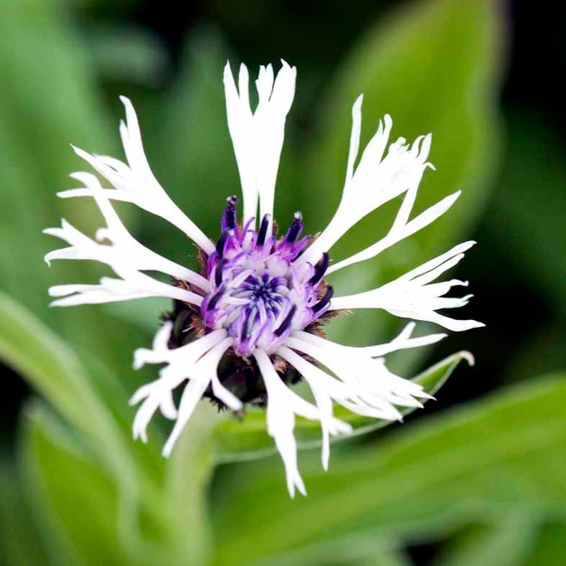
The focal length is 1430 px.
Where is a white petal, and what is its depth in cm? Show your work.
Pixel: (258, 131)
Opposite edges: (261, 67), (268, 236)
Size in the image = sqrt((268 - 261)**2 + (236 - 67)**2) = 169 px
True size ~ 2.3 cm
Distance = focal length * true size / size in the image = 1430 * 2.3 / 169 = 19.5 cm
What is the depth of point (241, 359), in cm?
18.6
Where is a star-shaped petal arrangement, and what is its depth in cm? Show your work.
Pixel: (264, 280)
Opposite edges: (59, 194), (475, 326)
Size in the image = sqrt((475 - 59)**2 + (326 - 194)**2) = 436 px
True size ~ 5.7 cm
Distance = focal length * true size / size in the image = 1430 * 5.7 / 436 = 18.7 cm
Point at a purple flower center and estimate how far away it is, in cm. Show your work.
Pixel: (262, 284)
Opposite edges: (234, 196), (274, 350)
Size in the image = sqrt((274 - 234)**2 + (350 - 196)**2) = 159 px
True size ~ 2.1 cm
Distance = focal length * true size / size in the image = 1430 * 2.1 / 159 = 18.9 cm
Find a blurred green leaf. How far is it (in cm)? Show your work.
Pixel: (309, 431)
Opposite edges: (217, 450), (470, 362)
Size in the image = sqrt((470 - 217)**2 + (450 - 362)**2) = 268 px
True size ~ 3.9 cm
Distance = focal length * true size / size in the image = 1430 * 3.9 / 268 = 20.8 cm
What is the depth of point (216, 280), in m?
0.185
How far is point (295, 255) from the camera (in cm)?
19.5
